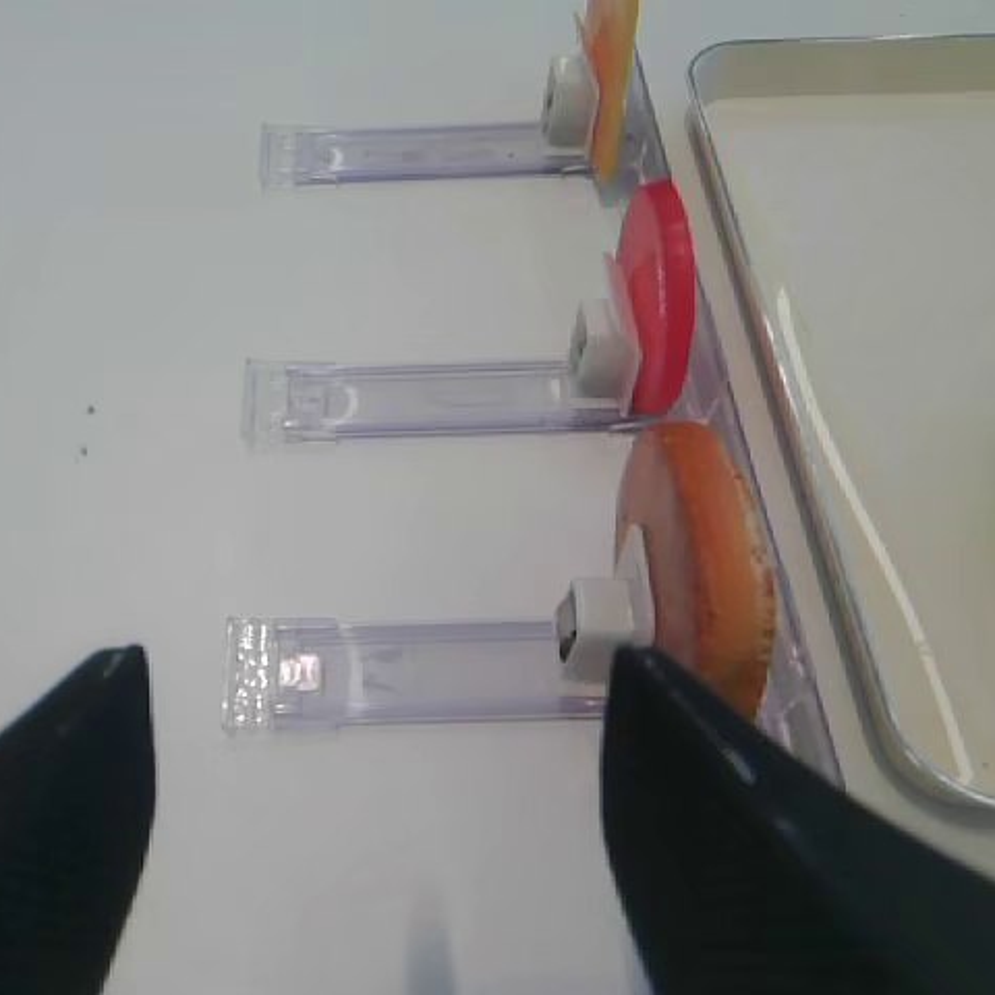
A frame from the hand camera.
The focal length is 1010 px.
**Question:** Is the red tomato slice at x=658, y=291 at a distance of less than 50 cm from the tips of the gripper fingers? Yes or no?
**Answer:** yes

